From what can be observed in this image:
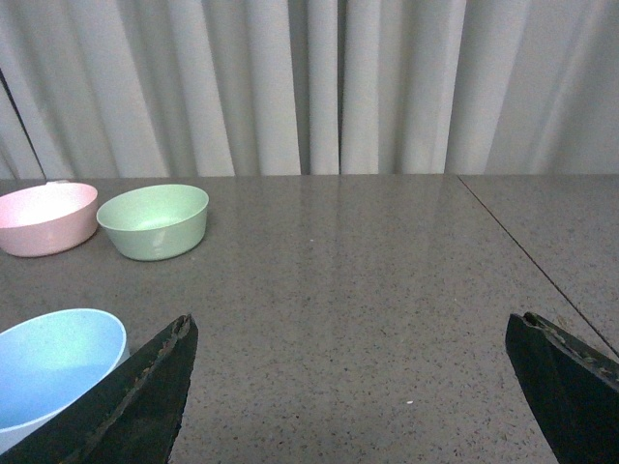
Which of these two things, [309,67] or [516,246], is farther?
[309,67]

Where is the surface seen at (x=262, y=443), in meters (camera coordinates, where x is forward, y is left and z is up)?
(0.233, 0.029, -0.126)

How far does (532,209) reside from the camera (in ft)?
1.69

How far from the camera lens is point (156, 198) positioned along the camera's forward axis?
18.83 inches

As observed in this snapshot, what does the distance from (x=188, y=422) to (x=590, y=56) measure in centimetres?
71.4

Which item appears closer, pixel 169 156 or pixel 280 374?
pixel 280 374

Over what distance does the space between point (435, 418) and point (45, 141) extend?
0.68 m

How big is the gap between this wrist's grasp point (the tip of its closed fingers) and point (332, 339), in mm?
216

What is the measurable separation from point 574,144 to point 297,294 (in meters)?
0.57

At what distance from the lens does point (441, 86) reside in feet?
1.83

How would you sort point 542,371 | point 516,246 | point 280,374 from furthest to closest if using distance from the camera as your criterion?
point 516,246, point 280,374, point 542,371

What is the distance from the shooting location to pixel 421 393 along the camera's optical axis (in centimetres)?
26.2

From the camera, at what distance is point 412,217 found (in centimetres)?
49.9

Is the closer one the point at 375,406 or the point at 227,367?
the point at 375,406

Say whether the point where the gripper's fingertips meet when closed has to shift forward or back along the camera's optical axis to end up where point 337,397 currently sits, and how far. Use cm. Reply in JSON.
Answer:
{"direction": "forward", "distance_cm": 16.0}

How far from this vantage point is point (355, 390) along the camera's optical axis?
0.27 meters

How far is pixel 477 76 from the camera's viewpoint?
1.866 ft

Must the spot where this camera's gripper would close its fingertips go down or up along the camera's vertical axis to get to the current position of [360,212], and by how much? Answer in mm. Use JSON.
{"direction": "up", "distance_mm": 55}

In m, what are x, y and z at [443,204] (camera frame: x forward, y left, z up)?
(0.532, -0.184, 0.044)

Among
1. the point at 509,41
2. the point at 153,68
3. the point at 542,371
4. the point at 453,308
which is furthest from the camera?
the point at 153,68

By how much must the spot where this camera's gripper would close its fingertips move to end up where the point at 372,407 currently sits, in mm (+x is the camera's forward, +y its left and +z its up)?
(153, -33, -91)

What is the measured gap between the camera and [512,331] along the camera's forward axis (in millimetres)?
98

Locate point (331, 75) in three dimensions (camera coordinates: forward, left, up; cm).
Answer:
(56.1, -3.1, 23.5)

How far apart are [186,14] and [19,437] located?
52.6 cm

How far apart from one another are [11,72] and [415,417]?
0.69 metres

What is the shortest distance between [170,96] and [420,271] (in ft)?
1.52

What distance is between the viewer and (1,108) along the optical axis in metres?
0.58
